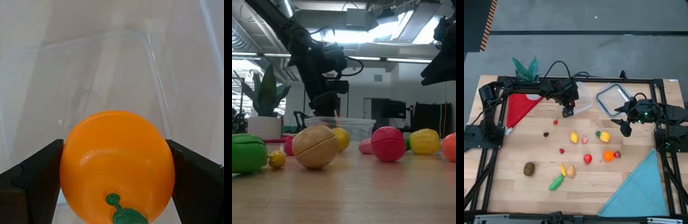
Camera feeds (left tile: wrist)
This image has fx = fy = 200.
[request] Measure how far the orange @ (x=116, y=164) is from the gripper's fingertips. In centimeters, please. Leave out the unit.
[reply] 3.2
